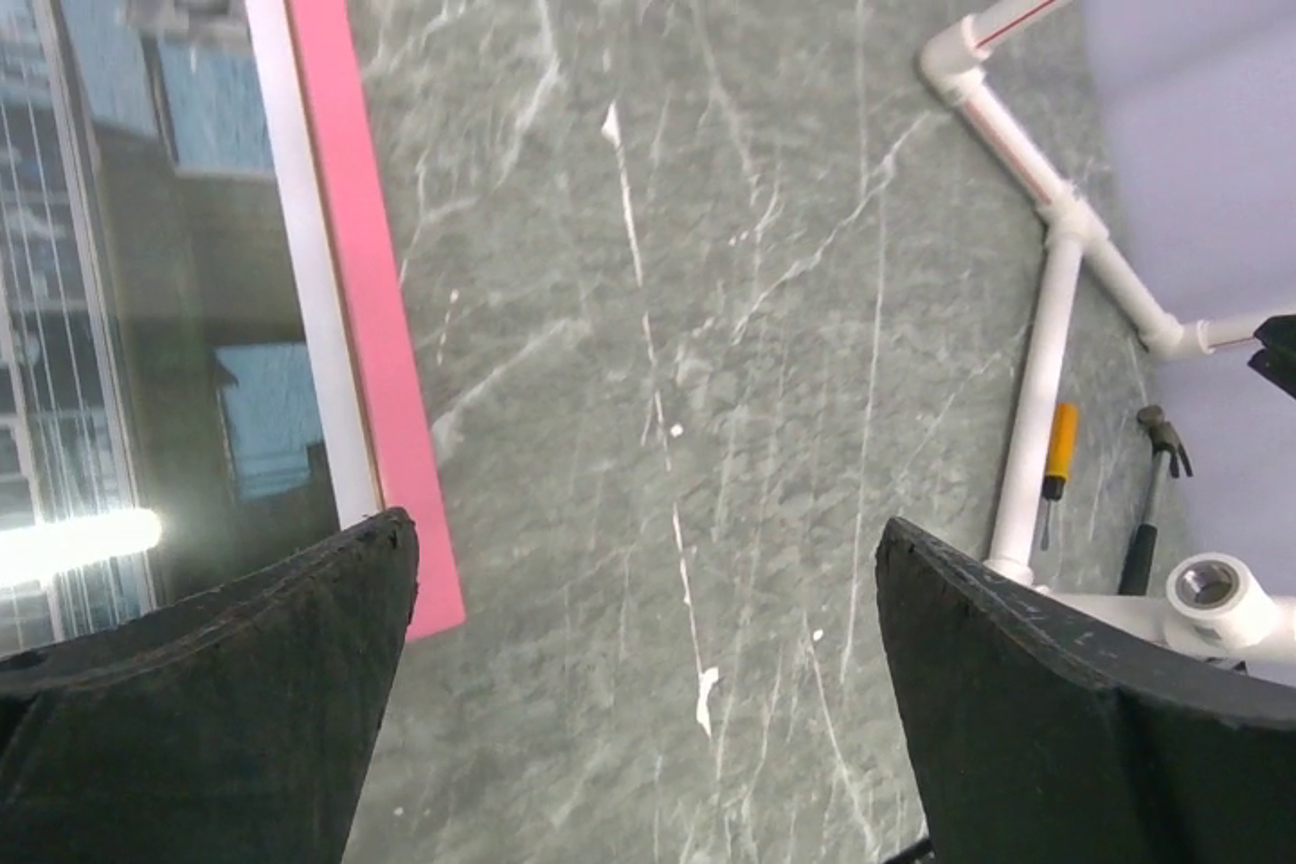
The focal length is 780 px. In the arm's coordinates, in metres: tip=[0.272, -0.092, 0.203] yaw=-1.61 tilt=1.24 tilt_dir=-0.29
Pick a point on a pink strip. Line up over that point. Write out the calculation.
Pink strip: pixel (389, 400)
Going straight down, the gripper lands at: (373, 585)
Error right in the image ≈ -0.007 m (measured in the arm's xy plane; from this camera angle, the point appears right of the landing spot)
Error up in the image ≈ 0.069 m
Image right, in the arm's axes = (cos(yaw), sin(yaw)) = (cos(-1.61), sin(-1.61)) = (-0.039, -0.999)
Image up, in the arm's axes = (-sin(yaw), cos(yaw)) = (0.999, -0.039)
Move = error right · image right + error up · image up = -0.007 · (-0.039, -0.999) + 0.069 · (0.999, -0.039) = (0.069, 0.004) m
Goal = tip + move = (0.272, -0.092) + (0.069, 0.004) = (0.341, -0.088) m
Length of the move = √(0.069² + 0.004²) = 0.069 m
Lined up before the move (within 0.02 m)? 0.069 ≥ 0.02, so no
